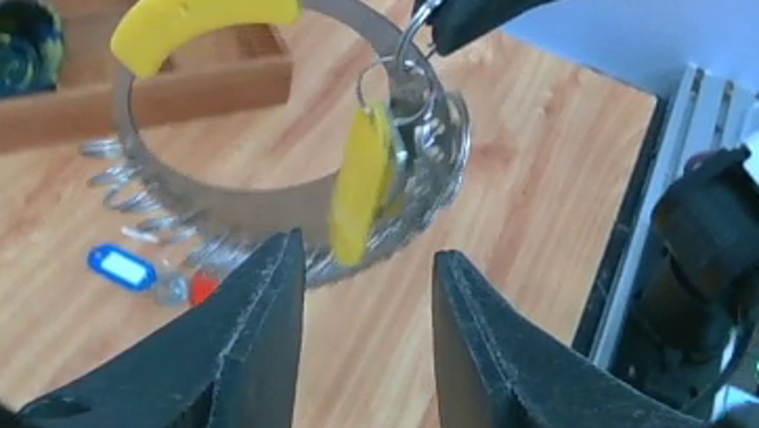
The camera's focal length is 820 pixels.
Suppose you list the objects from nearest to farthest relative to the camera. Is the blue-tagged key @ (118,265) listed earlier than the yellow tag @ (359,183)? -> no
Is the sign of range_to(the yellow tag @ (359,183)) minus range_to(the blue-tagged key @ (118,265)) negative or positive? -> negative
